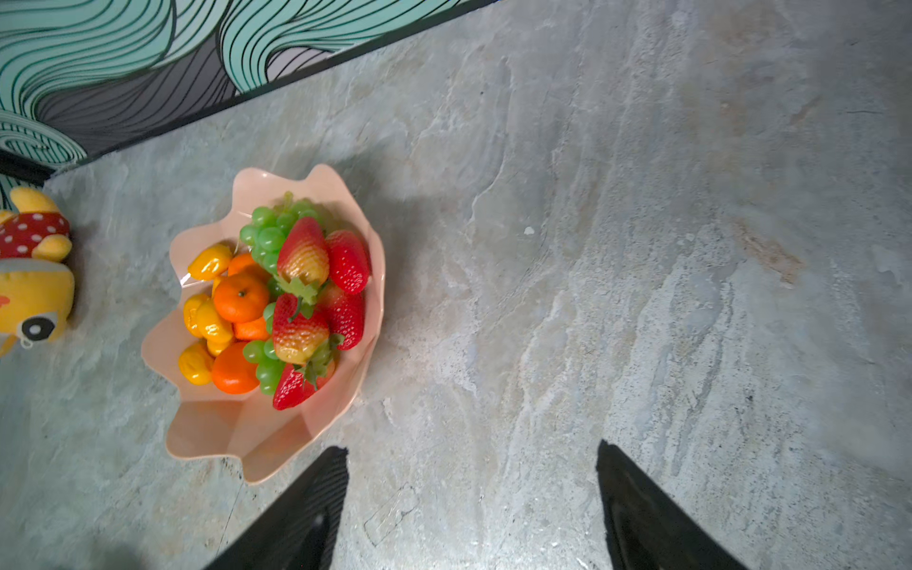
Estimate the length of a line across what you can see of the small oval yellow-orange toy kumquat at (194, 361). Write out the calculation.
Actual span ≈ 3.7 cm
Endpoints: (185, 349), (210, 382)
Span in the image = √((210 − 185)² + (382 − 349)²) = 41 px
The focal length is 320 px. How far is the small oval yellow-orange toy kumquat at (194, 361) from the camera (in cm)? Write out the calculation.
Depth = focal length × actual span ÷ span in the image = 320 × 3.7 ÷ 41 = 28.9 cm
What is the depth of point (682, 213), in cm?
25.3
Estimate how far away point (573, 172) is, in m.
0.28
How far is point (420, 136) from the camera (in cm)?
34.0
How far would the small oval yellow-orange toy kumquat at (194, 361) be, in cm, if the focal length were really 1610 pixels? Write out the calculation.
Depth = focal length × actual span ÷ span in the image = 1610 × 3.7 ÷ 41 = 145.3 cm
